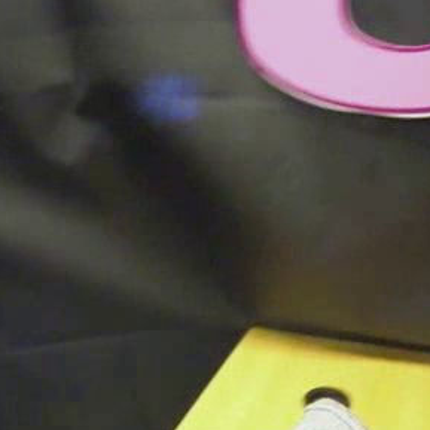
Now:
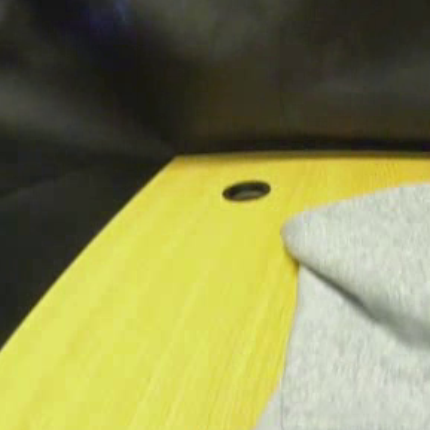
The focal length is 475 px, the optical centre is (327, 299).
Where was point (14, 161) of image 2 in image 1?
[82, 310]
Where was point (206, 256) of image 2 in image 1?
out of view
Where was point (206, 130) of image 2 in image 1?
[286, 313]
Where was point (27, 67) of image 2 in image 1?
[106, 214]
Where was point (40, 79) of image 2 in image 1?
[120, 231]
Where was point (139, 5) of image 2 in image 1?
[239, 176]
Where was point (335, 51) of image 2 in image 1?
out of view
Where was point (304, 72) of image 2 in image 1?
[402, 277]
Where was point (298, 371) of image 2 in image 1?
out of view
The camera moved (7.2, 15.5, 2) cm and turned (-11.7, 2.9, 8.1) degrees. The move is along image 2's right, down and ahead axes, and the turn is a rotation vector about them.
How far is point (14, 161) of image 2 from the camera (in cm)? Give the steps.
Match in image 1: (82, 310)
Lens distortion: too large to triangulate
Depth by eye: about 49.3 cm
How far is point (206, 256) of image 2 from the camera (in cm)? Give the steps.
Match in image 1: out of view, so can't triangulate
Depth by eye: about 41.1 cm
